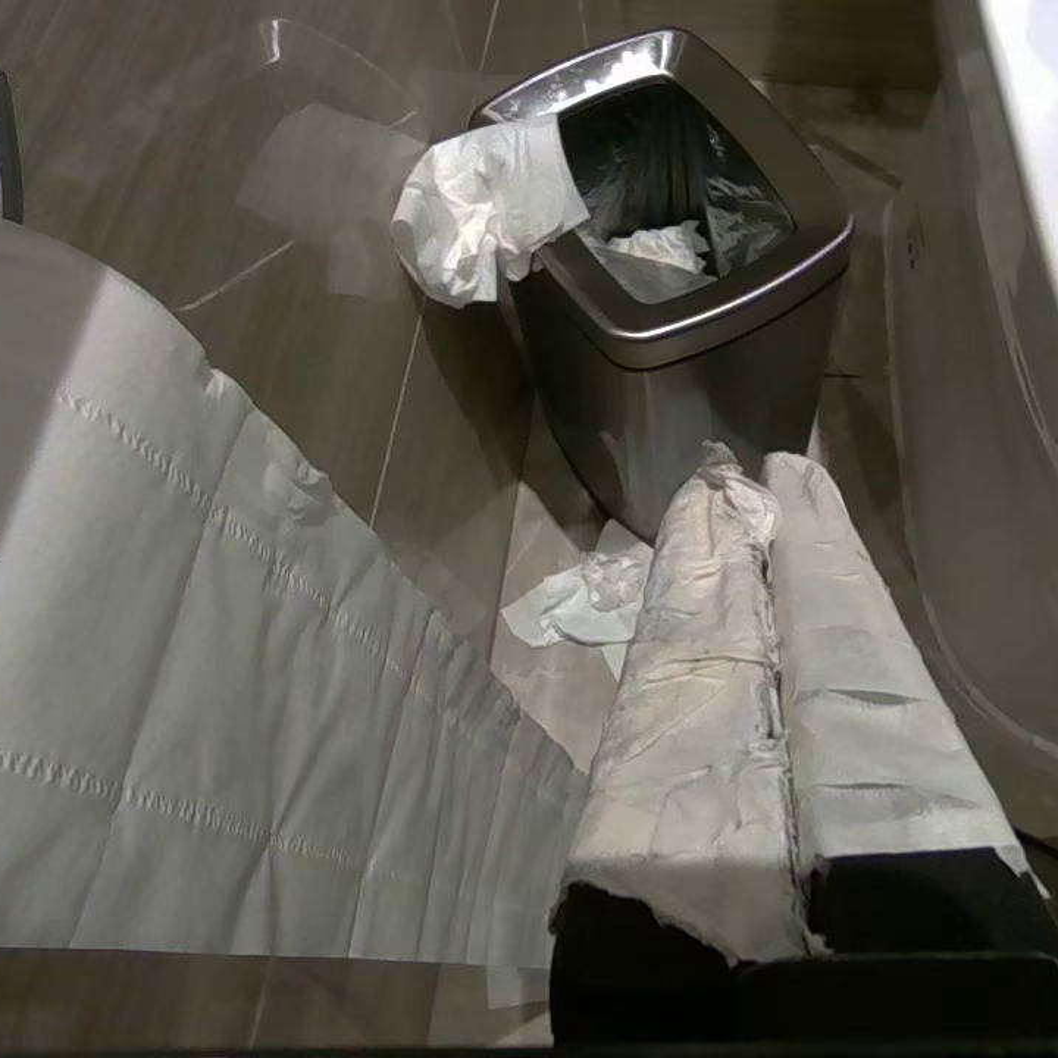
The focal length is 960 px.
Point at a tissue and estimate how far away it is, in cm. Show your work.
Pixel: (492, 203)
Opposite edges: (394, 247), (574, 184)
Size in pixels = √((574 − 394)² + (247 − 184)²) = 191 px
Actual size ≈ 10.6 cm
Depth = focal length × actual size / size in pixels = 960 × 10.6 / 191 = 53.3 cm
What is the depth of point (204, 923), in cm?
18.6
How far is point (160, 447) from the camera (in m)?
0.167
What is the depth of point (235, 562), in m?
0.191
